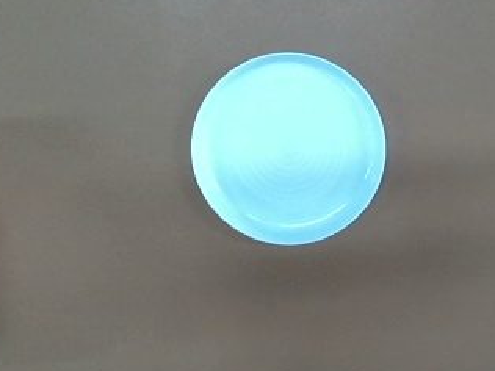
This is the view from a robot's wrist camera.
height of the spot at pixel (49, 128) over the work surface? Approximately 0.0 centimetres.
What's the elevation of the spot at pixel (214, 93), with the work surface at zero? Approximately 1.8 centimetres.
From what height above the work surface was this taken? Approximately 58.8 centimetres.
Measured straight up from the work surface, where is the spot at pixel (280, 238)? Approximately 1.5 centimetres.
